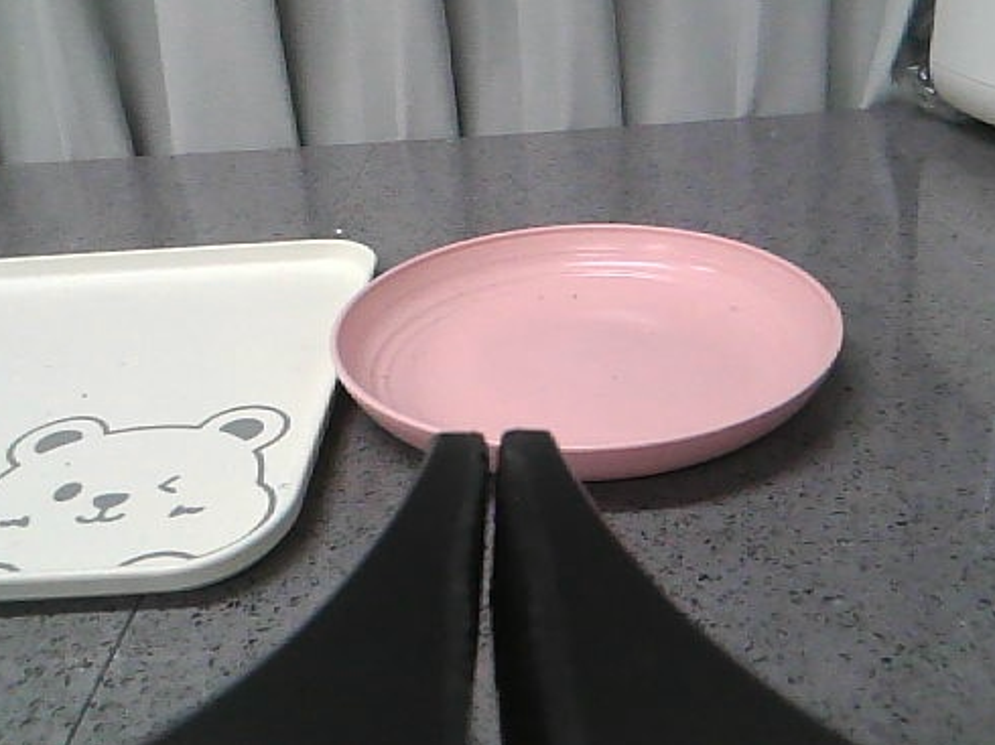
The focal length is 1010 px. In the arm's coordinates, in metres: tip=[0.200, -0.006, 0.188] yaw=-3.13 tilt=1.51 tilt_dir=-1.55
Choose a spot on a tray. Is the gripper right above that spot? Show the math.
Tray: at (96, 423)
Going straight down, the gripper lands: below the picture
Gap right in the picture ≈ -0.162 m
Gap up in the picture ≈ 0.235 m
Picture right, in the arm's axes = (cos(yaw), sin(yaw)) = (cos(-3.13), sin(-3.13)) = (-1.000, -0.012)
Picture up, in the arm's axes = (-sin(yaw), cos(yaw)) = (0.012, -1.000)
Move = gap right · picture right + gap up · picture up = -0.162 · (-1.000, -0.012) + 0.235 · (0.012, -1.000) = (0.165, -0.233) m
Target = tip + move = (0.200, -0.006) + (0.165, -0.233) = (0.365, -0.239) m
Length of the move = √(0.165² + (-0.233)²) = 0.286 m
Lined up (within 0.02 m)? 0.286 ≥ 0.02, so no
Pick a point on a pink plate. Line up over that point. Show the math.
Pink plate: at (660, 348)
Going straight down, the gripper lands: below the picture
Gap right in the picture ≈ 0.061 m
Gap up in the picture ≈ 0.263 m
Picture right, in the arm's axes = (cos(yaw), sin(yaw)) = (cos(-3.13), sin(-3.13)) = (-1.000, -0.012)
Picture up, in the arm's axes = (-sin(yaw), cos(yaw)) = (0.012, -1.000)
Move = gap right · picture right + gap up · picture up = 0.061 · (-1.000, -0.012) + 0.263 · (0.012, -1.000) = (-0.058, -0.264) m
Target = tip + move = (0.200, -0.006) + (-0.058, -0.264) = (0.142, -0.270) m
Length of the move = √((-0.058)² + (-0.264)²) = 0.270 m
Lined up to begin with (within 0.02 m)? 0.270 ≥ 0.02, so no
